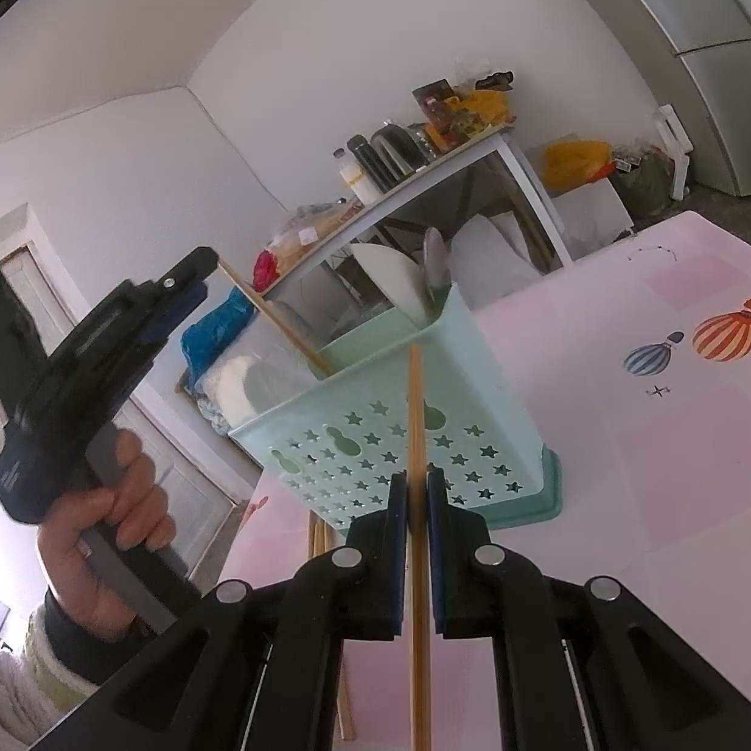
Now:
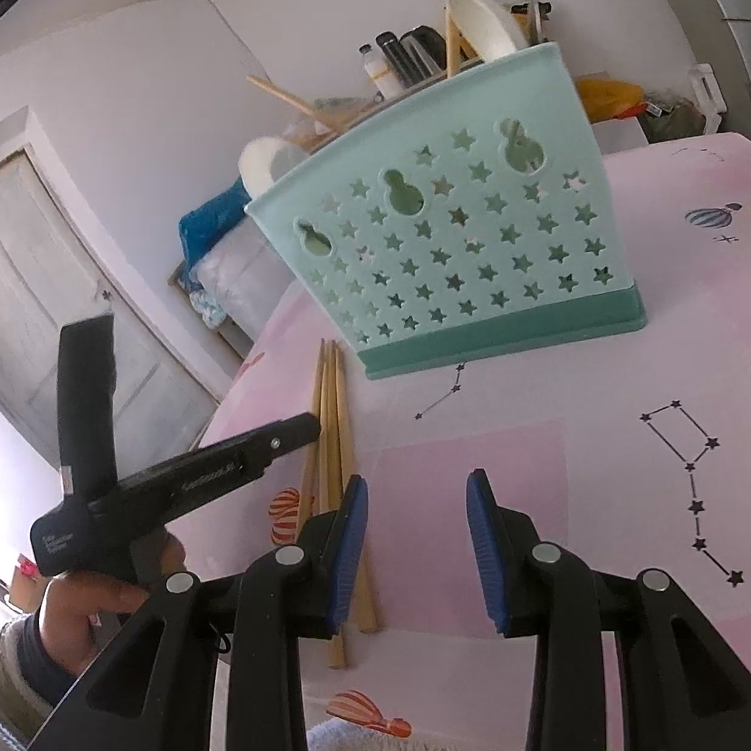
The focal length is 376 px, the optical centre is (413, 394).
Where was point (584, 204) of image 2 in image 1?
[486, 446]
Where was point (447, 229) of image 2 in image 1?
[383, 465]
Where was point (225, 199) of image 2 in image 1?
[222, 313]
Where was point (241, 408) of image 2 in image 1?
[250, 552]
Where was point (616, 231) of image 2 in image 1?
[519, 457]
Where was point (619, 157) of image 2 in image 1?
[577, 271]
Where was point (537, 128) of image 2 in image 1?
[435, 399]
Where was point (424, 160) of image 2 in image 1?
[353, 421]
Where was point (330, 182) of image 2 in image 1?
[288, 431]
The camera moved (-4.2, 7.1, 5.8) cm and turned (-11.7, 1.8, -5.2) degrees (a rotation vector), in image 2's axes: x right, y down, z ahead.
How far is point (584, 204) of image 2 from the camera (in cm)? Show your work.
Match in image 1: (486, 446)
Lens distortion: too large to triangulate
Depth ≈ 13.3 cm
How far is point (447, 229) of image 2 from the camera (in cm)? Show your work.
Match in image 1: (383, 465)
Lens distortion: too large to triangulate
Depth ≈ 16.2 cm
